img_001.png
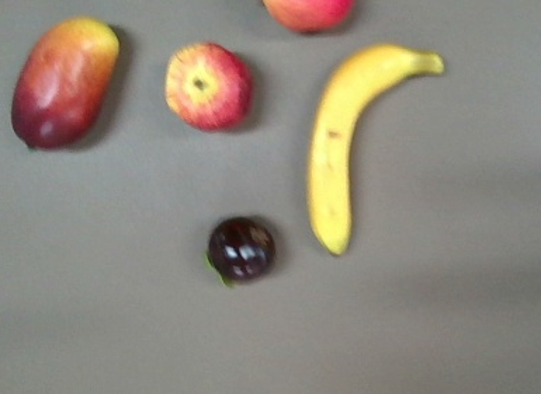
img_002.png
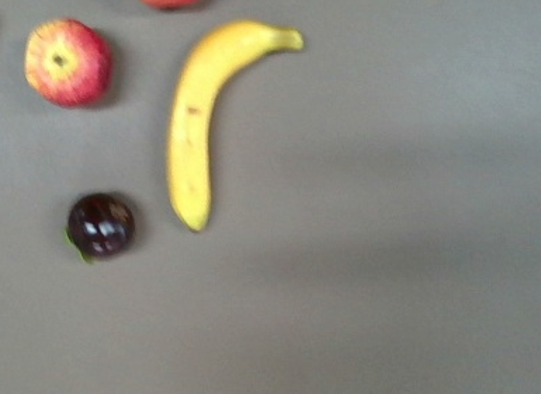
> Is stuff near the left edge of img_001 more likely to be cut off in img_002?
Yes.
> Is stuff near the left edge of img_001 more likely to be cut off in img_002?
Yes.
